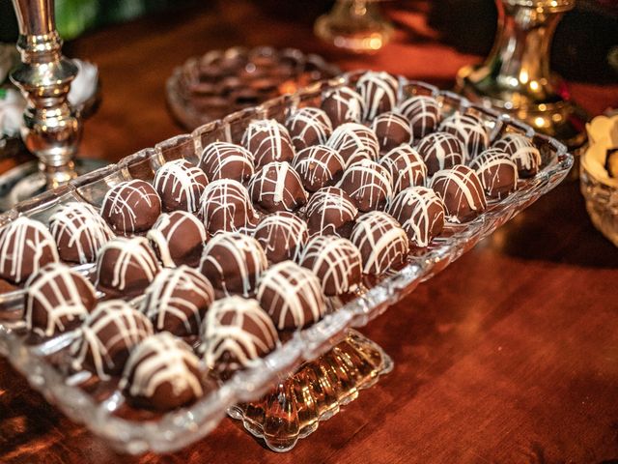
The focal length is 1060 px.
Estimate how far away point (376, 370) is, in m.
0.506
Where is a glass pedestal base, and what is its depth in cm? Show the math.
Location: (313, 391)
Edge pixels: (251, 432), (380, 349)
Size in the image = sqrt((380 - 251)^2 + (432 - 349)^2) = 153 px
Real size ≈ 7.1 cm
Distance from the camera = focal length * real size / size in the image = 1060 * 7.1 / 153 = 49.2 cm
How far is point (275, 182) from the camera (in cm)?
49.8
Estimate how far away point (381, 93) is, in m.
0.587
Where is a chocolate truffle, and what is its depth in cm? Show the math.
Location: (161, 374)
Edge pixels: (118, 385), (198, 364)
Size in the image = sqrt((198 - 118)^2 + (385 - 364)^2) = 83 px
Real size ≈ 3.1 cm
Distance from the camera = focal length * real size / size in the image = 1060 * 3.1 / 83 = 39.6 cm
